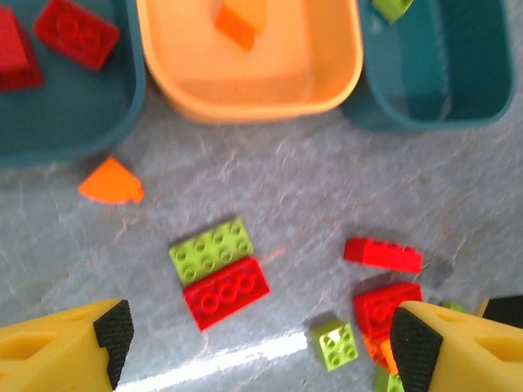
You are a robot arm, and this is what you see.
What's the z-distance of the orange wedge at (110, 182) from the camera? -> 223 mm
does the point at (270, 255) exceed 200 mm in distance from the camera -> Yes
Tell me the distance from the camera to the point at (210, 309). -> 249 mm
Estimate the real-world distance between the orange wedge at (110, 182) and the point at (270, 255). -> 145 mm
